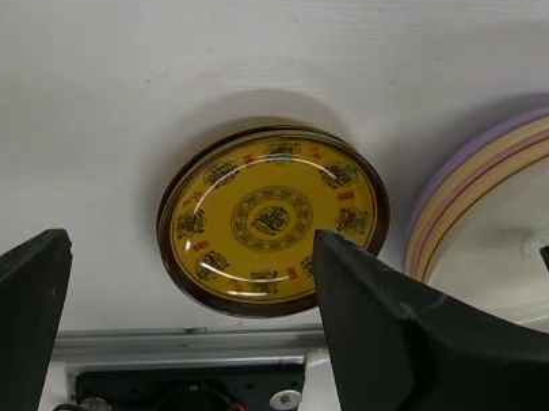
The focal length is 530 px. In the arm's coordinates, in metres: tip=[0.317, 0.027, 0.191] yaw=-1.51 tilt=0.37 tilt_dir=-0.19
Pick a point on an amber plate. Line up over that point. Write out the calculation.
Amber plate: at (241, 209)
Spot straight below the gripper: (167, 53)
Gap right in the picture ≈ 0.044 m
Gap up in the picture ≈ -0.103 m
Picture right, in the arm's axes = (cos(yaw), sin(yaw)) = (cos(-1.51), sin(-1.51)) = (0.061, -0.998)
Picture up, in the arm's axes = (-sin(yaw), cos(yaw)) = (0.998, 0.061)
Move = gap right * picture right + gap up * picture up = 0.044 * (0.061, -0.998) + (-0.103) * (0.998, 0.061) = (-0.100, -0.050) m
Goal = tip + move = (0.317, 0.027) + (-0.100, -0.050) = (0.217, -0.023) m
Distance to move = sqrt((-0.100)^2 + (-0.050)^2) = 0.112 m
Lined up to begin with (within 0.02 m)? 0.112 >= 0.02, so no
